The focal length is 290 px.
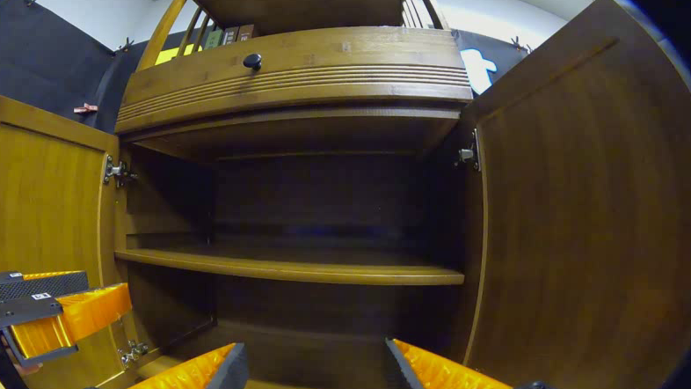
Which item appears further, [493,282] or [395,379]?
[493,282]

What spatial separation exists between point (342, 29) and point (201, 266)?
12.98 inches

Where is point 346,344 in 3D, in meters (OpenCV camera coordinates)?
(0.010, 0.319, 0.466)

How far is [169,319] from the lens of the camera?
1.211ft

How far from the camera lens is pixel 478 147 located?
0.735 ft

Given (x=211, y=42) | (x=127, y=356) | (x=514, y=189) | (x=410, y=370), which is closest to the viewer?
(x=410, y=370)

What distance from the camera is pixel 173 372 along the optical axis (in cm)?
8.2

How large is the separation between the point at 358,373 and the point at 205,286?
1.159ft

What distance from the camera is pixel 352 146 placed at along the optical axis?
1.294ft

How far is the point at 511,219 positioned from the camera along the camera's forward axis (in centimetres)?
18.4

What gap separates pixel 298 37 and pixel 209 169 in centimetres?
36.4

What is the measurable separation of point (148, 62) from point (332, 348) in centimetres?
63.9

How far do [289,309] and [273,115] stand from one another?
415mm

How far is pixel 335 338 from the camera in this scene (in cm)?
48.2

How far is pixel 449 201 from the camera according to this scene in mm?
310

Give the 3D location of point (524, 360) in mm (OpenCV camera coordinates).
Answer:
(128, 121, 132)

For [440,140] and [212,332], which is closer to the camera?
[440,140]

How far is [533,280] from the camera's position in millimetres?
150

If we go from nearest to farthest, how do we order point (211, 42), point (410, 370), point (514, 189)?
point (410, 370) < point (514, 189) < point (211, 42)

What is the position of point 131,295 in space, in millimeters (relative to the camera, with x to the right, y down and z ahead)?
(-302, 158, 293)

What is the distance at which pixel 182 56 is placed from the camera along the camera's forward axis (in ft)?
0.91

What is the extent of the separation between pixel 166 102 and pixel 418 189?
431 millimetres

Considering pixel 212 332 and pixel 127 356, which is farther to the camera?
pixel 212 332
